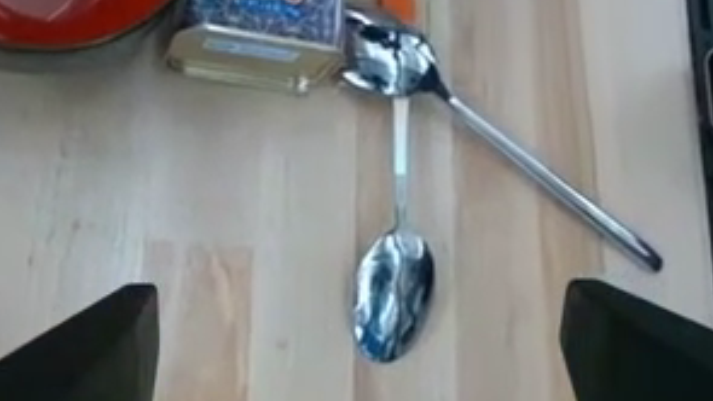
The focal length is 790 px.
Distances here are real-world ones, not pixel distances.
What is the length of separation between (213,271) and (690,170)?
246 mm

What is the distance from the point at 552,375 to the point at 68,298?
0.207 metres

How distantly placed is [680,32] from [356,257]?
22.3cm

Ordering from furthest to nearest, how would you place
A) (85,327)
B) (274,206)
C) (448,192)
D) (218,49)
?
(448,192) → (274,206) → (218,49) → (85,327)

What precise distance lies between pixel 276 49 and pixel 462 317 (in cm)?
13.9

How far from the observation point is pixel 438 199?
349 millimetres

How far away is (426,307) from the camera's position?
329 mm

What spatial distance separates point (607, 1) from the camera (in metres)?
0.408

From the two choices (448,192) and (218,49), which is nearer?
(218,49)

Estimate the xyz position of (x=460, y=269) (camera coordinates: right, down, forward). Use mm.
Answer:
(44, 30, 346)

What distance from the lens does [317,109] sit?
33.6 centimetres

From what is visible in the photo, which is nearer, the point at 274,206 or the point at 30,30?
the point at 30,30

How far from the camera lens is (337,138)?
33.7 cm

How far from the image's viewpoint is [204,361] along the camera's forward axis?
298 mm

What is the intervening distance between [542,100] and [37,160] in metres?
0.231

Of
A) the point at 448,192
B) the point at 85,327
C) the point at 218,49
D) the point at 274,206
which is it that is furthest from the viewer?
the point at 448,192

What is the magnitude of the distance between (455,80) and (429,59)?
0.023m

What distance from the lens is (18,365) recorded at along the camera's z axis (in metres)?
0.077

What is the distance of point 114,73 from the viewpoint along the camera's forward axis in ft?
1.007

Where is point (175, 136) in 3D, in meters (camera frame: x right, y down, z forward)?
(-0.074, -0.026, 0.311)

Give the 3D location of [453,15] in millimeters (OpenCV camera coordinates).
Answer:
(45, -87, 372)

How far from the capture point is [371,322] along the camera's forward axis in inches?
12.70

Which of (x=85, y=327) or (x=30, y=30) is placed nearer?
(x=85, y=327)
